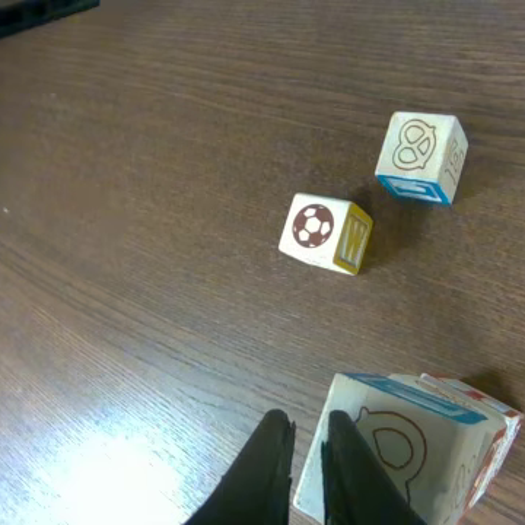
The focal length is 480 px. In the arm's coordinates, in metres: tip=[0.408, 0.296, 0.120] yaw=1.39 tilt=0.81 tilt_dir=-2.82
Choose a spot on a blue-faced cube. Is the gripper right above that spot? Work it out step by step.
Blue-faced cube: at (425, 145)
Where the gripper would land: (441, 410)
Offset right in the picture ~ 0.006 m, after correcting for the viewing angle (in raw pixels, the point is left of the landing spot)
Offset up in the picture ~ 0.110 m
Picture right, in the arm's axes = (cos(yaw), sin(yaw)) = (cos(1.39), sin(1.39)) = (0.180, 0.984)
Picture up, in the arm's axes = (-sin(yaw), cos(yaw)) = (-0.984, 0.180)
Move = offset right * picture right + offset up * picture up = 0.006 * (0.180, 0.984) + 0.110 * (-0.984, 0.180) = (-0.107, 0.026) m
New position = tip + move = (0.408, 0.296) + (-0.107, 0.026) = (0.301, 0.322) m
Distance to move = sqrt((-0.107)**2 + 0.026**2) = 0.110 m
Lined up (within 0.02 m)? 0.110 >= 0.02, so no
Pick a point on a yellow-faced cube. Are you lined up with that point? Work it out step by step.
Yellow-faced cube: at (328, 225)
Where the gripper would land: (441, 410)
Offset right in the picture ~ -0.039 m
Offset up in the picture ~ 0.081 m
Picture right, in the arm's axes = (cos(yaw), sin(yaw)) = (cos(1.39), sin(1.39)) = (0.180, 0.984)
Picture up, in the arm's axes = (-sin(yaw), cos(yaw)) = (-0.984, 0.180)
Move = offset right * picture right + offset up * picture up = -0.039 * (0.180, 0.984) + 0.081 * (-0.984, 0.180) = (-0.087, -0.024) m
New position = tip + move = (0.408, 0.296) + (-0.087, -0.024) = (0.321, 0.272) m
Distance to move = sqrt((-0.087)**2 + (-0.024)**2) = 0.090 m
Lined up (within 0.02 m)? 0.090 >= 0.02, so no
